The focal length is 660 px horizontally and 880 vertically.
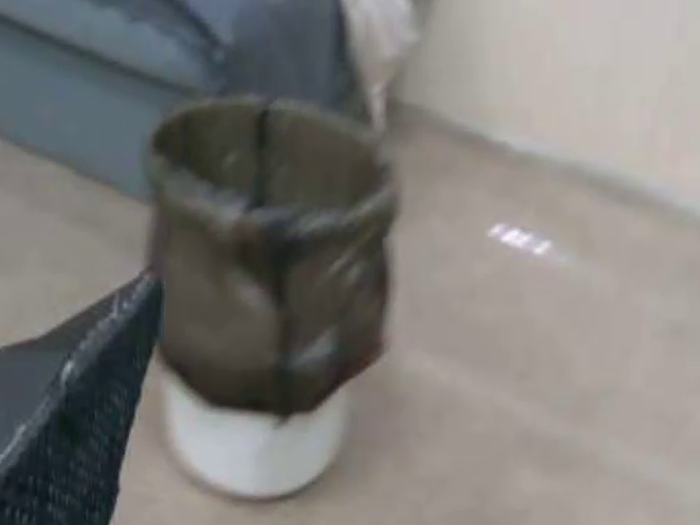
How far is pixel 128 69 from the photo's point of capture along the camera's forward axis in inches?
40.17

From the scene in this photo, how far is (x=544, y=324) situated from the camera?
1.018 metres

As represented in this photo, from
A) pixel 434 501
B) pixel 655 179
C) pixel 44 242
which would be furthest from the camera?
pixel 655 179

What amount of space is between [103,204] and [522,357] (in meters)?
0.676

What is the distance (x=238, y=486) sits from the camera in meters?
0.657

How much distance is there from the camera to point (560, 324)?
1.026m

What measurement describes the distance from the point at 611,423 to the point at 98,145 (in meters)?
0.841

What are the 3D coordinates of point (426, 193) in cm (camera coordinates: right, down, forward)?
(15.0, -9.8, 130.0)

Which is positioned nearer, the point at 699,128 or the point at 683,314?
the point at 683,314

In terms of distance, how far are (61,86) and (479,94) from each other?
0.925 meters

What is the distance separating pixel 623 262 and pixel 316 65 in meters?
0.614

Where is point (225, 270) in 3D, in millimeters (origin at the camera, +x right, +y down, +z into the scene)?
(-102, 6, 558)

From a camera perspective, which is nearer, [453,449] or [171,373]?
[171,373]

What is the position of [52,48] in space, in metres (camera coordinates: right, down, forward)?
(-0.469, -0.252, 1.073)

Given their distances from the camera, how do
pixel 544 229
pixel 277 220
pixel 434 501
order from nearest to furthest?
pixel 277 220 → pixel 434 501 → pixel 544 229

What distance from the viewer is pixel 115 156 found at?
1.092m

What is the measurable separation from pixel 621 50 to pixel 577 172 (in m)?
0.217

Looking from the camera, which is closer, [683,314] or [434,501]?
[434,501]

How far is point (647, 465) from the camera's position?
0.809 meters

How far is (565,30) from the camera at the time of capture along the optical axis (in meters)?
1.488

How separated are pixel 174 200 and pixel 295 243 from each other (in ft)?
0.341

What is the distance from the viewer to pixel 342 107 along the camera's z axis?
4.348 feet

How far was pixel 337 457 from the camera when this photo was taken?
0.734m
